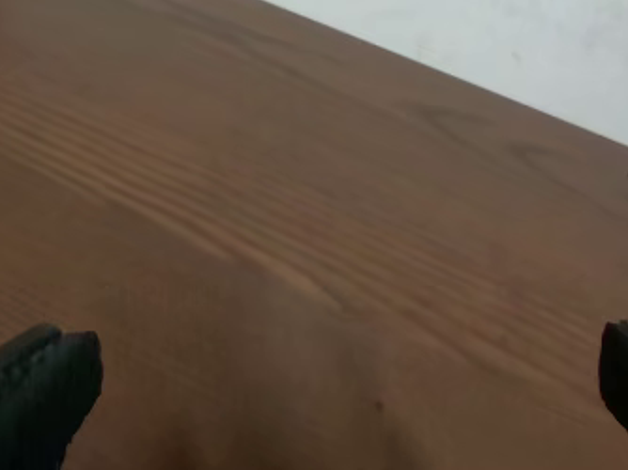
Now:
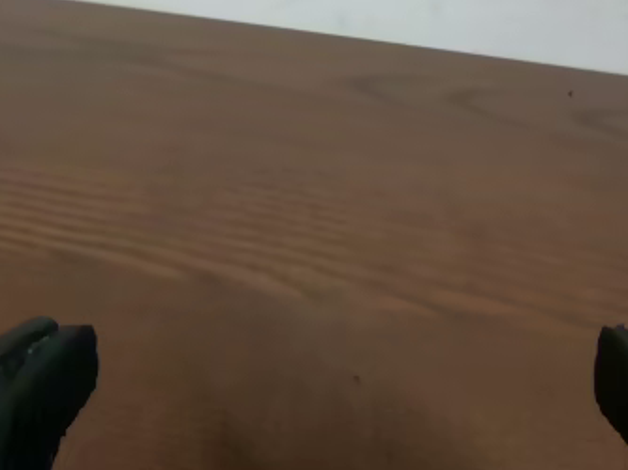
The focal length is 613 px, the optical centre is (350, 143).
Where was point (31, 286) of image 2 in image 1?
[84, 230]
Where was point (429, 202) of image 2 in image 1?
[476, 247]
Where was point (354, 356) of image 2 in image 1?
[379, 381]
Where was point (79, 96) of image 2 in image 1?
[160, 58]
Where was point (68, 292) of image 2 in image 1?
[118, 245]
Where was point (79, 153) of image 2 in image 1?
[151, 112]
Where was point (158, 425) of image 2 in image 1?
[182, 399]
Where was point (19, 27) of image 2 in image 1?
out of view
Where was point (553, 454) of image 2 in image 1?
out of view
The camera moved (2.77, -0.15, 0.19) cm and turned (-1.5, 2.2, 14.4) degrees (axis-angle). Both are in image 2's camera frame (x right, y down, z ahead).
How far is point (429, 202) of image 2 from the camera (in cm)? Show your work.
Same point in image 1: (476, 247)
Lens distortion: small
Without the rotation = (476, 247) rotated by (1.5, -2.2, -14.4) degrees = (471, 199)
Disparity in x = 471 - 429 = 42 px
Pixels from centre = 471 - 350 = 121 px
Depth = (focal length · move right - pixels from centre · move ahead) / disparity = (613 · 2.77 - 121 · 0.19) / 42 = (1698.01 - 22.99) / 42 = 1675.02 / 42 = 39.9 cm
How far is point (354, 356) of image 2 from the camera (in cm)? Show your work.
Same point in image 1: (379, 381)
Lens distortion: small
Without the rotation = (379, 381) rotated by (1.5, -2.2, -14.4) degrees = (411, 351)
Disparity in x = 411 - 354 = 57 px
Pixels from centre = 411 - 350 = 61 px
Depth = (focal length · move right - pixels from centre · move ahead) / disparity = (613 · 2.77 - 61 · 0.19) / 57 = (1698.01 - 11.59) / 57 = 1686.42 / 57 = 29.6 cm
